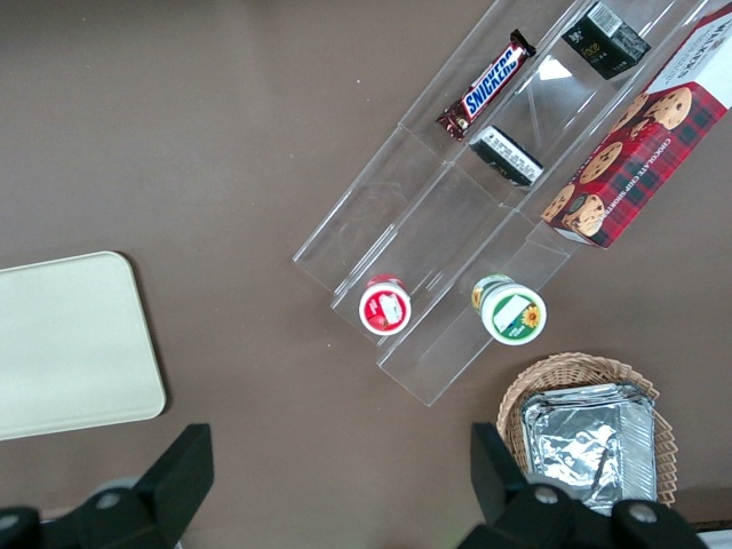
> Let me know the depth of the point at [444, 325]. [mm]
about 599 mm
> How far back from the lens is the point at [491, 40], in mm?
about 551 mm
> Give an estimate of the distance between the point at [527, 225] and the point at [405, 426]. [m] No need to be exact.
about 0.33 m
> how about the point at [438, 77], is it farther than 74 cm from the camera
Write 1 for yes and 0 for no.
0
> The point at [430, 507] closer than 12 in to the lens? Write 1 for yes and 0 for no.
0
